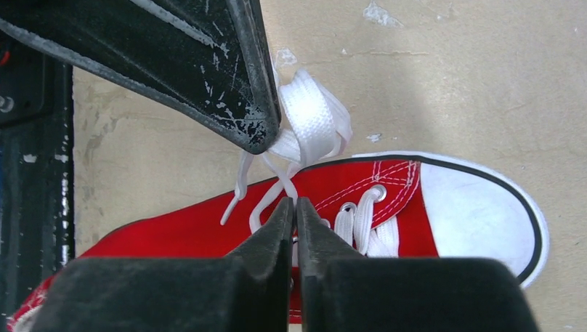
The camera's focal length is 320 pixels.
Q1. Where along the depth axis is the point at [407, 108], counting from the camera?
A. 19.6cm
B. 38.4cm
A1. A. 19.6cm

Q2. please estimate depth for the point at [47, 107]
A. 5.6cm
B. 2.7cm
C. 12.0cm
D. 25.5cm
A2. D. 25.5cm

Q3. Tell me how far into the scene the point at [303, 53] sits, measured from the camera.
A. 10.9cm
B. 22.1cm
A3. B. 22.1cm

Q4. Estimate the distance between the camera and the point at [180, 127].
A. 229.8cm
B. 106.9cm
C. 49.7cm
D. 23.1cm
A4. D. 23.1cm

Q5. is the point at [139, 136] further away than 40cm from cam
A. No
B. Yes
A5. A. No

